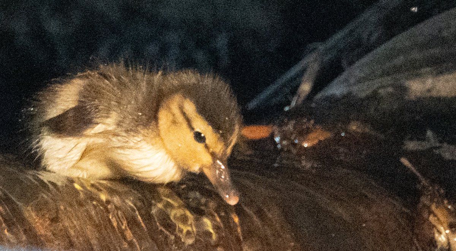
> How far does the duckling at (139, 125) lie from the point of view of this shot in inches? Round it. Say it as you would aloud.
Ten inches
